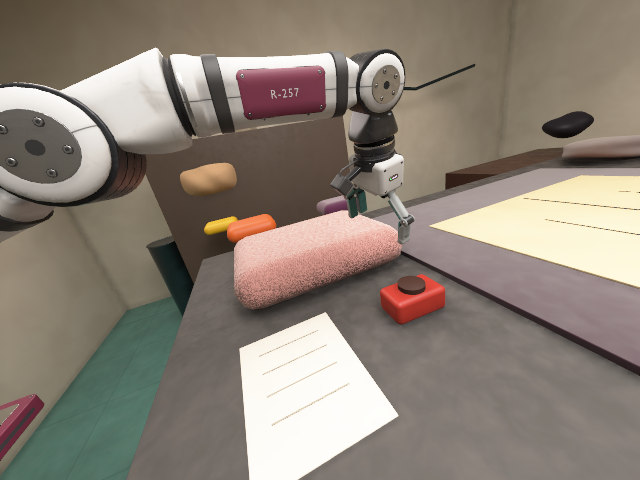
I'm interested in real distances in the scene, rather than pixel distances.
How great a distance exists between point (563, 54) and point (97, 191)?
14.043 feet

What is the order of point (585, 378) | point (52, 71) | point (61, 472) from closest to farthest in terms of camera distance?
point (585, 378)
point (61, 472)
point (52, 71)

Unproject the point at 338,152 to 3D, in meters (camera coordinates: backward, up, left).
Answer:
(-1.801, 0.691, -0.146)

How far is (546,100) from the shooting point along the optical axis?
2800 millimetres

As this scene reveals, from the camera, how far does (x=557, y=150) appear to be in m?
2.125

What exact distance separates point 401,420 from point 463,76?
3859 mm

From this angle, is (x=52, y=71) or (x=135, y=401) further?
(x=52, y=71)

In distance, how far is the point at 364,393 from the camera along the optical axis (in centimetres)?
37.9

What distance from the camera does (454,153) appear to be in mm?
3181

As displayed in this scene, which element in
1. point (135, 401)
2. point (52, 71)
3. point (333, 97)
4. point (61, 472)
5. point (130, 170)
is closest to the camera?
point (130, 170)

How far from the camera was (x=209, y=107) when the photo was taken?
23.7 centimetres

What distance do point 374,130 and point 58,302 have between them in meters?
2.410

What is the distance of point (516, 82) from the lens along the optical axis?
3.022 m

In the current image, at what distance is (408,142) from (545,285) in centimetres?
279.5

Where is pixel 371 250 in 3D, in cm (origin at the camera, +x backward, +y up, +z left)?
(-68.3, -3.1, -15.4)

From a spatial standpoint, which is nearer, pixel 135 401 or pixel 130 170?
pixel 130 170

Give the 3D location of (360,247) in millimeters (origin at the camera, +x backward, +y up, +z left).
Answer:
(-676, -22, -120)

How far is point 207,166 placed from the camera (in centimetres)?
150.4

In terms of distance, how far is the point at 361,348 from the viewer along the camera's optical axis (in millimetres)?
467

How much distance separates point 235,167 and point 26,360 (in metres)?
1.657

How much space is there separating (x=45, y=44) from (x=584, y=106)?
16.411 ft

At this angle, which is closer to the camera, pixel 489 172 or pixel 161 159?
pixel 161 159

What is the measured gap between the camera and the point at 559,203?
0.909 m
